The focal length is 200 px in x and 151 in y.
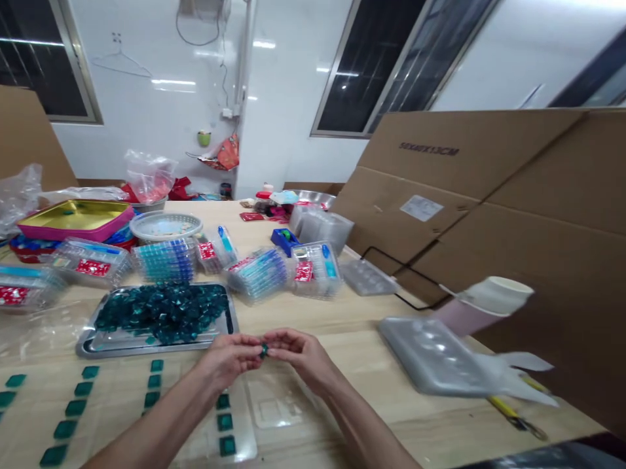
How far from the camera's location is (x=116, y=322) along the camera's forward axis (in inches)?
12.20

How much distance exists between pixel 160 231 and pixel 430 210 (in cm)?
77.2

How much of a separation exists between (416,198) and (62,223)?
45.65 inches

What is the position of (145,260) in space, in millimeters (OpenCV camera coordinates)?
(-404, 91, 406)

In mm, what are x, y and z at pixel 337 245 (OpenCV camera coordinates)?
(68, 48, 761)

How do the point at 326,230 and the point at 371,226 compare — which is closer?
the point at 326,230

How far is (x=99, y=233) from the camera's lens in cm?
40.4

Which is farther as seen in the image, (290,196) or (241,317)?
(290,196)

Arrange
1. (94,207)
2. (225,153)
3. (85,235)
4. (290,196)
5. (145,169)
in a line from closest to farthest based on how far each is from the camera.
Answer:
(85,235) < (94,207) < (145,169) < (290,196) < (225,153)

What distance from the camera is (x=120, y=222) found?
1.564 feet

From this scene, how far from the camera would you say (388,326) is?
555 millimetres

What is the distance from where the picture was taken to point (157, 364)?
28.5 centimetres

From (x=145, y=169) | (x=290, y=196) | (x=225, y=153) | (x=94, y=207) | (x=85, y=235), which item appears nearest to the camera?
(x=85, y=235)

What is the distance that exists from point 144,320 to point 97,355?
0.103 meters

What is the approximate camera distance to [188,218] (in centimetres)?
65.1

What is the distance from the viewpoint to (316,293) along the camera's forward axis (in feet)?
1.864

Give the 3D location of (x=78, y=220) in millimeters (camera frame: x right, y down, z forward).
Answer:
(-844, -72, 502)

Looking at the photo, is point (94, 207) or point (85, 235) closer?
point (85, 235)

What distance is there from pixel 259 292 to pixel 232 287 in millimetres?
81

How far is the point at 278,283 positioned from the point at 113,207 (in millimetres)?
702

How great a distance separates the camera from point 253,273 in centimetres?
46.3

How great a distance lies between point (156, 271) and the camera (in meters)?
0.425

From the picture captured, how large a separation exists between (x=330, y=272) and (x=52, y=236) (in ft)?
2.537
